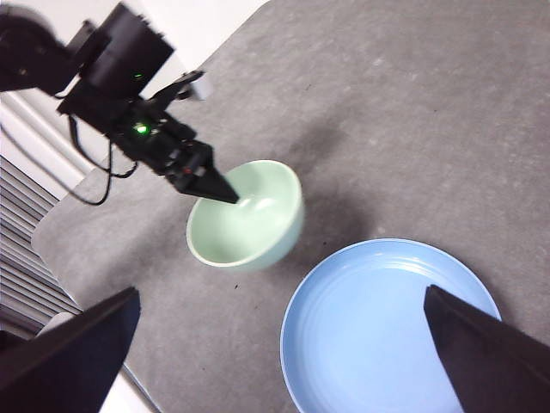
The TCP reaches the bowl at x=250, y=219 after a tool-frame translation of 37 mm to the left, 108 mm down and 312 mm forward.
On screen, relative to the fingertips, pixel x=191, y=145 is higher.
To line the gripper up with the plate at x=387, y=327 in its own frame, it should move 101 mm to the right and 174 mm down.
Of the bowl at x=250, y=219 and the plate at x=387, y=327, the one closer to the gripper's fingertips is the plate.
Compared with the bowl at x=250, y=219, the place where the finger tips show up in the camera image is lower.
